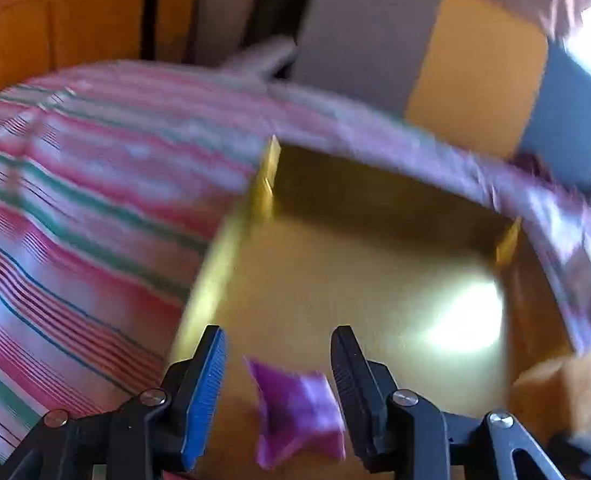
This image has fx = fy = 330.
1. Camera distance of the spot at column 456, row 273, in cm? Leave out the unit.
29.5
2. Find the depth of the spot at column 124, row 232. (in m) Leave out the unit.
0.250
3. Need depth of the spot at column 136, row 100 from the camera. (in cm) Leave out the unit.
41.5
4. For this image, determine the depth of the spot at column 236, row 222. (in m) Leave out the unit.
0.226
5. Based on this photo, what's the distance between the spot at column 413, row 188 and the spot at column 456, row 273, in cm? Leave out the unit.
9.3
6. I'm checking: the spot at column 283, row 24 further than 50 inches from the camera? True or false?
False
